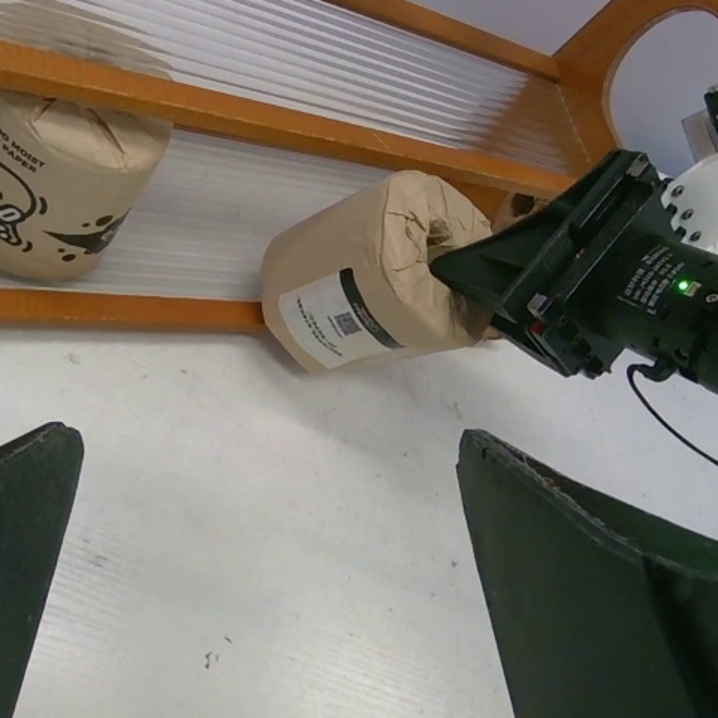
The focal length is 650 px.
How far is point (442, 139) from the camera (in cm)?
42.4
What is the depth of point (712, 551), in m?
0.079
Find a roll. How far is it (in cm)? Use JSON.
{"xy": [359, 307], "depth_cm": 37.7}
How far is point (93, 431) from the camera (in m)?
0.382
